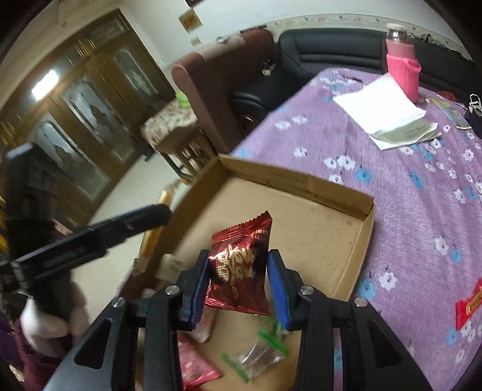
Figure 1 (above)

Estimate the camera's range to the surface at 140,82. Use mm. 2123 millimetres
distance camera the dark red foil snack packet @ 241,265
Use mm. 104 millimetres
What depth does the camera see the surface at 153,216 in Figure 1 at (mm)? 141 millimetres
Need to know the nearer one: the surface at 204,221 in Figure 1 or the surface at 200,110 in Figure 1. the surface at 204,221 in Figure 1
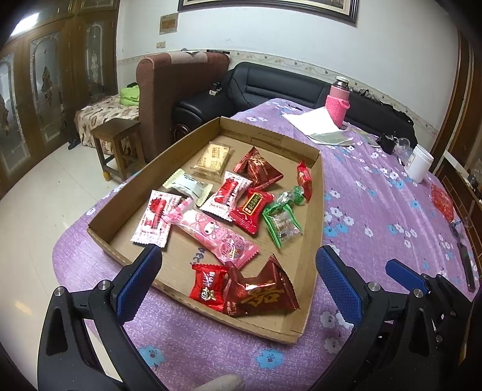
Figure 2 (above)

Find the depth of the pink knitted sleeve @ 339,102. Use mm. 484 millimetres
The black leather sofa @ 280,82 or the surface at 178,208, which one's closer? the surface at 178,208
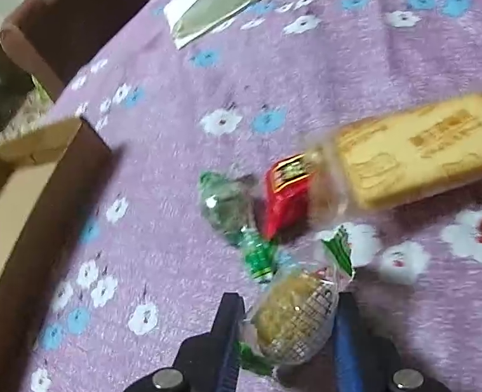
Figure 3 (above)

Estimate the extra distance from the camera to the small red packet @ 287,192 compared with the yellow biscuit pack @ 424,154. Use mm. 26 millimetres
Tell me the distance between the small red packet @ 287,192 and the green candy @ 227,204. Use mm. 31 millimetres
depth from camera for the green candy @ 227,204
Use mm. 169 millimetres
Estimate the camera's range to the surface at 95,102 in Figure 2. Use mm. 1801 millimetres
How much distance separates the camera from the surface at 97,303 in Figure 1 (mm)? 1332 millimetres
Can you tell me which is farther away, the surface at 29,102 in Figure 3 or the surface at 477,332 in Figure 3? the surface at 29,102 in Figure 3
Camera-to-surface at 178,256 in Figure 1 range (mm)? 224 millimetres
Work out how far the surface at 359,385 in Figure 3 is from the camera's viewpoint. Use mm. 76 millimetres
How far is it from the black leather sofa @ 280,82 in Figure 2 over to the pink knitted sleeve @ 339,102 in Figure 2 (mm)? 1086 millimetres
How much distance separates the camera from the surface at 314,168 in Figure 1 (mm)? 230 millimetres
